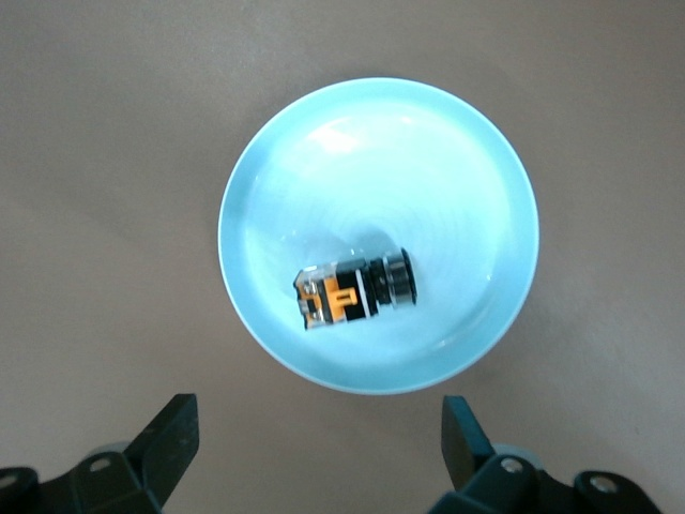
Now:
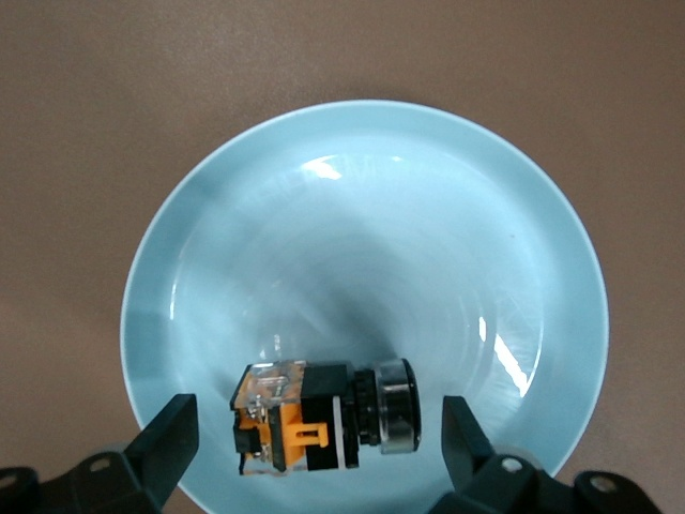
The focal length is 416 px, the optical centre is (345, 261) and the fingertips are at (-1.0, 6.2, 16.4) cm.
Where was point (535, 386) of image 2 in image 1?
[496, 268]
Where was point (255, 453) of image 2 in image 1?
[312, 314]
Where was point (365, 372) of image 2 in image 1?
[376, 260]
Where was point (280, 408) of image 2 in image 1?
[324, 282]
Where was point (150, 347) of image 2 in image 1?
[237, 267]
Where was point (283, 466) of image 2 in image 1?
[331, 320]
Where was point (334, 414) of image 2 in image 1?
[358, 282]
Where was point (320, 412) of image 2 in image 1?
[349, 282]
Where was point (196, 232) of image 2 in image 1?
[256, 187]
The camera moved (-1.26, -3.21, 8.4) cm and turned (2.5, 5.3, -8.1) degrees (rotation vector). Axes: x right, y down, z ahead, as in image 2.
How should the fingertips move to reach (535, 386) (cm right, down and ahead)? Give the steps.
Same point in image 1: (496, 268)
Lens distortion: small
Without the rotation = (496, 268) rotated by (-2.5, -5.3, 8.1) degrees = (451, 304)
Shift in x = 451 − 535 = -84 px
Pixels from centre = 451 − 345 = 106 px
Depth = (focal length × move right − pixels from centre × move ahead) ÷ shift = (416 × (-1.26) − 106 × 8.4) ÷ (-84) = (-524.16 − 890.4) ÷ (-84) = -1414.56 ÷ (-84) = 16.8 cm
Right of the camera = (x − centre x) × depth ÷ focal length = (535 − 345) × 16.8 ÷ 416 = 7.7 cm
Down from the camera = (y − centre y) × depth ÷ focal length = (386 − 261) × 16.8 ÷ 416 = 5.0 cm
Offset = (right, down, depth) − fingertips = (7.7, 5.0, 16.8) − (-1.0, 6.2, 16.4) = (8.7, -1.2, 0.4) cm
Is that point where the fingertips would close? no
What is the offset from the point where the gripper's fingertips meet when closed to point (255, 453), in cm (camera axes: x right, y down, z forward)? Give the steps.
Same point in image 1: (312, 314)
Lens distortion: small
Without the rotation = (312, 314) rotated by (-2.5, -5.3, 8.1) degrees = (264, 325)
Shift in y = 325 − 453 = -128 px
Pixels from centre = 325 − 261 = 64 px
Depth = (focal length × move down − pixels from centre × move ahead) ÷ shift = (416 × (-3.21) − 64 × 8.4) ÷ (-128) = (-1335.36 − 537.6) ÷ (-128) = -1872.96 ÷ (-128) = 14.6 cm
Right of the camera = (x − centre x) × depth ÷ focal length = (255 − 345) × 14.6 ÷ 416 = -3.2 cm
Down from the camera = (y − centre y) × depth ÷ focal length = (453 − 261) × 14.6 ÷ 416 = 6.7 cm
Offset = (right, down, depth) − fingertips = (-3.2, 6.7, 14.6) − (-1.0, 6.2, 16.4) = (-2.2, 0.5, -1.8) cm
Is that point where the fingertips would close? maybe
